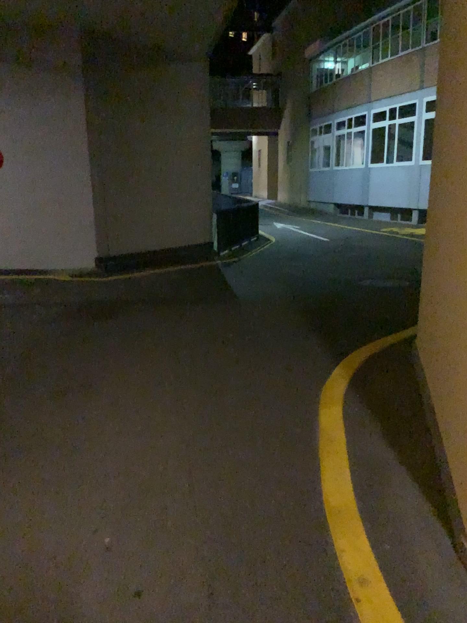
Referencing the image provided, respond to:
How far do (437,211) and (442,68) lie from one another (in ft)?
2.91

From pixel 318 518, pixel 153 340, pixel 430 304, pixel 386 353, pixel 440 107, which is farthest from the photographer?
pixel 153 340

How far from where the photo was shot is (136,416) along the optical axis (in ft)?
10.9

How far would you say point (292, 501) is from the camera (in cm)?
244

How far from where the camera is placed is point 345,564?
204 centimetres

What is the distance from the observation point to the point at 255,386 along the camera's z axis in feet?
12.5

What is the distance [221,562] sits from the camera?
2.07m

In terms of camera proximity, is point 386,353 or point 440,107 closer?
point 440,107

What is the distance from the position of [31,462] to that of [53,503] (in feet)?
1.45

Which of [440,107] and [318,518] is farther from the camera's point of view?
[440,107]

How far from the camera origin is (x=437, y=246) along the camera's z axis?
346 centimetres

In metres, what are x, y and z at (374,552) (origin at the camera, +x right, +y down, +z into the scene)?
(0.58, 1.01, 2.10)

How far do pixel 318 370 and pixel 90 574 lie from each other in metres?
2.50

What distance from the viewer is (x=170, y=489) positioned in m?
2.55

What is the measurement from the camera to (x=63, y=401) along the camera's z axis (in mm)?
3557

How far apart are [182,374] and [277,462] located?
4.73 ft

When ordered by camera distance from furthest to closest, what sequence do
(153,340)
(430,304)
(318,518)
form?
1. (153,340)
2. (430,304)
3. (318,518)

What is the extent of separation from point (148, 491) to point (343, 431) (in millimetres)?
1231

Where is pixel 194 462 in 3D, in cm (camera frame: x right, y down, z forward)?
(-21, 85, 279)

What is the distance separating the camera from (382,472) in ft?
8.70

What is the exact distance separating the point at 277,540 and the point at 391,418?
1.36 metres

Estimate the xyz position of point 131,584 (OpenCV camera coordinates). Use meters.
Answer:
(-0.38, 1.06, 1.96)
